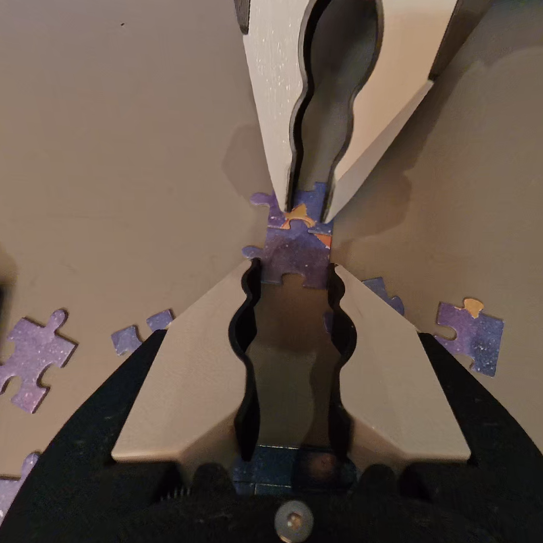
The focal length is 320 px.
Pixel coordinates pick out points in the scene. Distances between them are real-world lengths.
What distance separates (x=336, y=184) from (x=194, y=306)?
0.07 m

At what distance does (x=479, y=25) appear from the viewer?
0.19 metres

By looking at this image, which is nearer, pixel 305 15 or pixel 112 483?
pixel 112 483

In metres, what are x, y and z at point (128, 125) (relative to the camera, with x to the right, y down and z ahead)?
(-0.070, -0.071, 0.178)

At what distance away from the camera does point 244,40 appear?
0.12 meters

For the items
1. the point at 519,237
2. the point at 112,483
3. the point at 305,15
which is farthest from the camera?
the point at 519,237

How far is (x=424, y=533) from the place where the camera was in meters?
0.04

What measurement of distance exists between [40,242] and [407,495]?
176 millimetres

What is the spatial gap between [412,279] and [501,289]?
4.4cm

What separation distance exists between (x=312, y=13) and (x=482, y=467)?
138 millimetres

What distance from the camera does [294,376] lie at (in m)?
0.14

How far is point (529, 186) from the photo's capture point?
0.534ft

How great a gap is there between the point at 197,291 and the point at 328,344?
6.4 cm

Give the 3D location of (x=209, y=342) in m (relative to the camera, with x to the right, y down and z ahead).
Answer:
(-0.017, 0.021, 0.091)

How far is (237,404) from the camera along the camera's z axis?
7.1 centimetres

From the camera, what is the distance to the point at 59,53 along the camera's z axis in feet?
0.63

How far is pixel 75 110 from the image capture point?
181 millimetres

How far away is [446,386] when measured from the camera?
72 millimetres

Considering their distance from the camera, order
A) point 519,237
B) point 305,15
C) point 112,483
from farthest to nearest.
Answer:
point 519,237, point 305,15, point 112,483

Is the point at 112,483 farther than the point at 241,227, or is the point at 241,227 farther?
the point at 241,227

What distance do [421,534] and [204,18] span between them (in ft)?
0.79

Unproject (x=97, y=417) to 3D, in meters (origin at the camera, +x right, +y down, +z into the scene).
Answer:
(-0.037, 0.032, 0.071)
